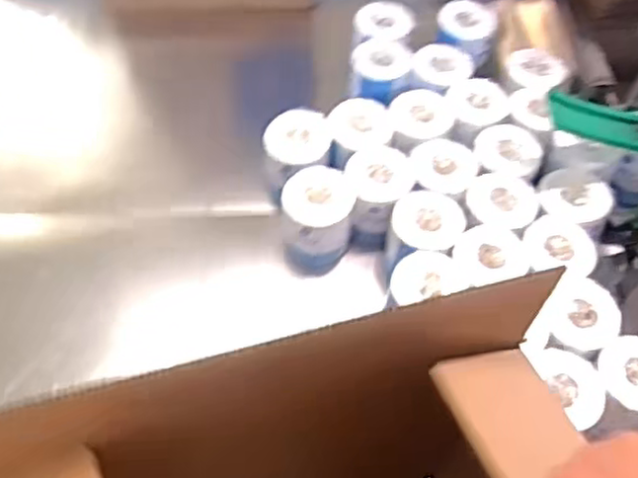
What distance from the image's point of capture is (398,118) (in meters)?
1.076

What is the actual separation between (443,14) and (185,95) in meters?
0.577

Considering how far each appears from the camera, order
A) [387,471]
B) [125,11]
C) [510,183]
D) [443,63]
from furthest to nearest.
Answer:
[125,11] → [443,63] → [510,183] → [387,471]

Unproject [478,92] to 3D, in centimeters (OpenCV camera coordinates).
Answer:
(26.1, -24.0, 112.4)

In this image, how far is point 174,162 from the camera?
156.2 centimetres

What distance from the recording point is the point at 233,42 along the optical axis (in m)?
1.438

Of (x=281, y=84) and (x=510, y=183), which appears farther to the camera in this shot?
(x=281, y=84)

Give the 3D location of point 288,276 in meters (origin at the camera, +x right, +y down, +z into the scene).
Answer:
(-0.047, 0.057, 1.081)

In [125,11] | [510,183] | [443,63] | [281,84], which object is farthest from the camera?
[281,84]

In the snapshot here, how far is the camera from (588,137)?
1.020 m

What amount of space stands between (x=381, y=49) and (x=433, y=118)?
0.592 ft

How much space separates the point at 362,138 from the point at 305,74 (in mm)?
497

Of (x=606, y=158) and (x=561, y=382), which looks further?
(x=606, y=158)

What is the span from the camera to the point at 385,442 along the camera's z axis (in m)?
0.804

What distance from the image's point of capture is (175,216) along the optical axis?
1.057m

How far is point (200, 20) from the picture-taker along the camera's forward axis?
1.380 metres

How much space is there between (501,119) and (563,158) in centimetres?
11.3

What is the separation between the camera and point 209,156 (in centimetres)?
157.3

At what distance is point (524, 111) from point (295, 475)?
0.660 m

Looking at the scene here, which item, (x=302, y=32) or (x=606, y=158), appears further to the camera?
(x=302, y=32)

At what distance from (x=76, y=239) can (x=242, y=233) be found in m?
0.248

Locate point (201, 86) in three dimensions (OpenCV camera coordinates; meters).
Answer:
(-0.253, -0.330, 1.485)

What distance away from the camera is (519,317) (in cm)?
45.3
